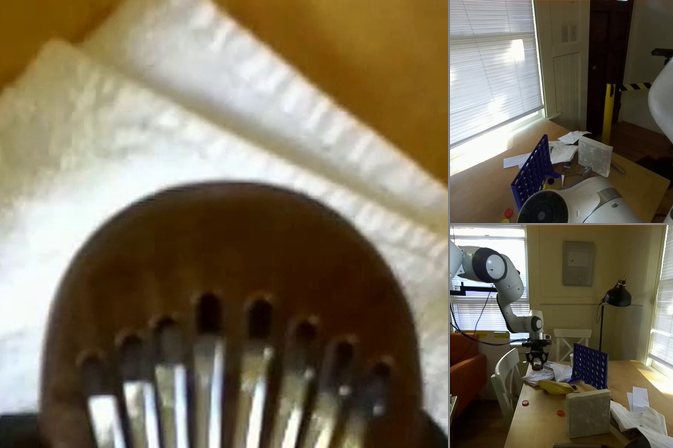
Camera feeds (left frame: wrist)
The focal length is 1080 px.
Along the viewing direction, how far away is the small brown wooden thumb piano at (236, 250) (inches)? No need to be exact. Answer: Relative to the camera, the small brown wooden thumb piano at (236, 250) sits at a depth of 6 inches.
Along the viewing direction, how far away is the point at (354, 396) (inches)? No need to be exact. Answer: Relative to the camera, the point at (354, 396) sits at a depth of 6 inches.
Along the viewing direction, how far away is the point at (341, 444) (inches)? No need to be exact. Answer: Relative to the camera, the point at (341, 444) sits at a depth of 6 inches.
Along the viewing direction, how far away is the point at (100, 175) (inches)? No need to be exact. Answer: Relative to the camera, the point at (100, 175) sits at a depth of 8 inches.
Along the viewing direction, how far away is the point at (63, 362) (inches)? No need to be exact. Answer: Relative to the camera, the point at (63, 362) sits at a depth of 6 inches.
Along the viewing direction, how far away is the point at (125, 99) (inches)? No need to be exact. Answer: Relative to the camera, the point at (125, 99) sits at a depth of 8 inches.
